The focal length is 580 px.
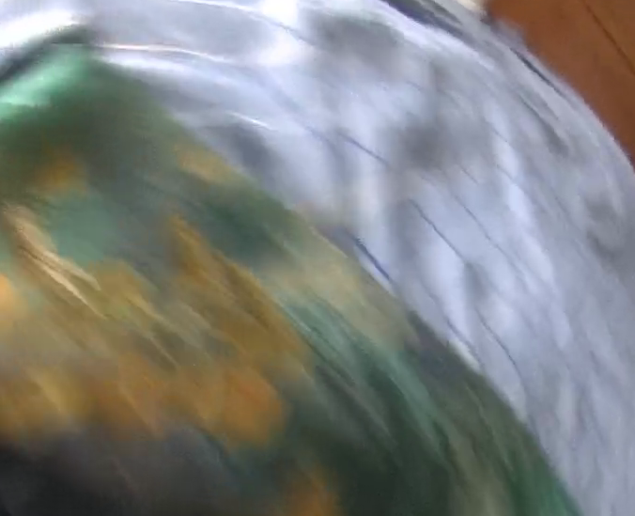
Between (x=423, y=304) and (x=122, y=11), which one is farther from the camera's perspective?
(x=423, y=304)

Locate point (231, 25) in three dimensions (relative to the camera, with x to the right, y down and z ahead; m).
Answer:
(-0.040, -0.123, 0.288)

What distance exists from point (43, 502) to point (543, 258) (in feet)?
1.579

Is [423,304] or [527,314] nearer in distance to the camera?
[423,304]

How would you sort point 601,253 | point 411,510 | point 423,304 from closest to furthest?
point 411,510 → point 423,304 → point 601,253

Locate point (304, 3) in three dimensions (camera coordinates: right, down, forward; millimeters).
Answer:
(-2, -188, 399)

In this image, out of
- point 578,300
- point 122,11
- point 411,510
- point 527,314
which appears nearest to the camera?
point 411,510

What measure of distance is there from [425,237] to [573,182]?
0.875m

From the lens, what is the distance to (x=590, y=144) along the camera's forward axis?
1.340m

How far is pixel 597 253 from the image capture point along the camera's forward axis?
2.945 feet

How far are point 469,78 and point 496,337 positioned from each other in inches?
15.06

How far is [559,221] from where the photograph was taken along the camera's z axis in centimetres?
68.6

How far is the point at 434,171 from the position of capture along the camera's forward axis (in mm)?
376

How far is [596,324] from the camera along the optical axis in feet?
1.955

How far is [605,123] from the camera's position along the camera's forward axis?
1574 millimetres

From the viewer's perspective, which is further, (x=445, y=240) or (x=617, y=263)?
(x=617, y=263)

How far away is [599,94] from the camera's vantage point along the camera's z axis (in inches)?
61.75

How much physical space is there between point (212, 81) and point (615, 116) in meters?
1.673

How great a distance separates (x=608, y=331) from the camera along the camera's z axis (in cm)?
65.2

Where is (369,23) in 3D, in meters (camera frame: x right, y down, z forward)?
(0.049, -0.193, 0.453)

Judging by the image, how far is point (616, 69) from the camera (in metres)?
1.537

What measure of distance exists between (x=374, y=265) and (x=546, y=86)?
4.701 feet

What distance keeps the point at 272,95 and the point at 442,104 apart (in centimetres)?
24.6
